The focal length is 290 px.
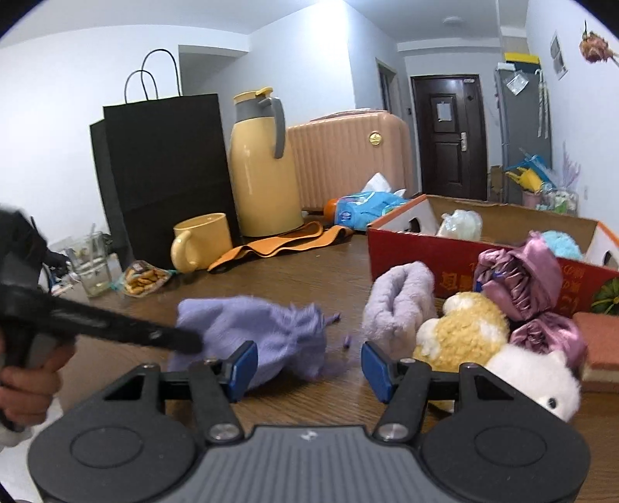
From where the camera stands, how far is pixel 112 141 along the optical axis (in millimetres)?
354

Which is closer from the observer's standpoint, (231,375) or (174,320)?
(231,375)

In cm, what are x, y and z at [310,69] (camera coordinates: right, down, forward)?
(0.3, -227.9, 250.7)

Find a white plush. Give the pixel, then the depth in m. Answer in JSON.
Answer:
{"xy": [538, 379], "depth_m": 0.115}

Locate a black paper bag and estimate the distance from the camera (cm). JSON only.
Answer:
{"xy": [166, 174], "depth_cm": 45.5}

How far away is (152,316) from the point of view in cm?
33.9

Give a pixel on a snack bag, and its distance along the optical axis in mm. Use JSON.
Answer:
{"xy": [143, 281], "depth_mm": 416}

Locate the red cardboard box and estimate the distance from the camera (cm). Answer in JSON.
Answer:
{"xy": [457, 267], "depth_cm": 26.6}

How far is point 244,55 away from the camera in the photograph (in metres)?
2.831

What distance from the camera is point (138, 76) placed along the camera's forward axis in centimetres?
185.9

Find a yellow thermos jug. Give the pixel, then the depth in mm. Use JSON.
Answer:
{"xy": [263, 166], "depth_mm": 533}

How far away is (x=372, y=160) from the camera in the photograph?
576 mm

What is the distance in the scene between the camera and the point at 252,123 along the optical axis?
50.6cm

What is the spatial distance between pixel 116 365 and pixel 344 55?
316.0 cm

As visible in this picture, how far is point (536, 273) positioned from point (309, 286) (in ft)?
0.863

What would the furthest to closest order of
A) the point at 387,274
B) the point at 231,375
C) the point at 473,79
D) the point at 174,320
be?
1. the point at 473,79
2. the point at 174,320
3. the point at 387,274
4. the point at 231,375

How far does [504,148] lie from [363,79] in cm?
166.5

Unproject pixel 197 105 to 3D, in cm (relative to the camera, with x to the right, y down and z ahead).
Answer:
(-22.7, -35.1, 46.9)

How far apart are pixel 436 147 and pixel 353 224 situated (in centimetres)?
455.0

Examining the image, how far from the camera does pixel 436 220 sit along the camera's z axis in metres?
0.470

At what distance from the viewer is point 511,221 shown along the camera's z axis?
0.381m

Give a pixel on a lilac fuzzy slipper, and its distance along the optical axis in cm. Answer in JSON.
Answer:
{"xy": [399, 306], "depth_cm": 20.1}

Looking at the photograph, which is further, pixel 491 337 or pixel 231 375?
pixel 491 337
